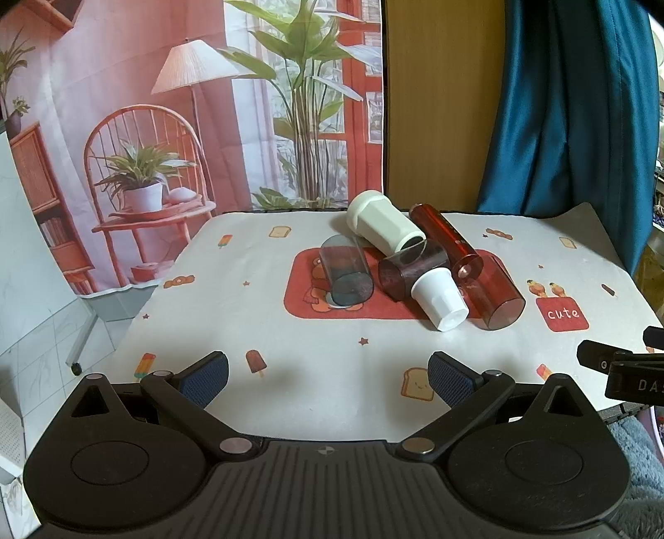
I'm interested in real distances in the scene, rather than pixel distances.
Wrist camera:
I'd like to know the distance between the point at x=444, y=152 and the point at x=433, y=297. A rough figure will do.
About 46 centimeters.

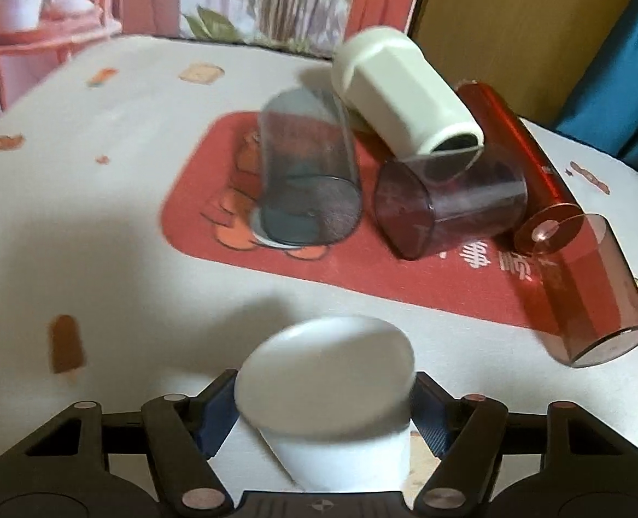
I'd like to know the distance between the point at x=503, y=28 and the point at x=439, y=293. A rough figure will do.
About 46 centimeters.

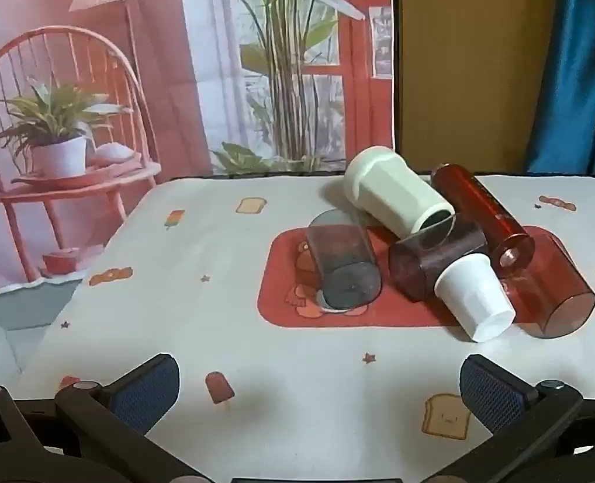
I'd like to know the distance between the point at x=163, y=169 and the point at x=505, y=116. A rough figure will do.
About 66 centimeters.

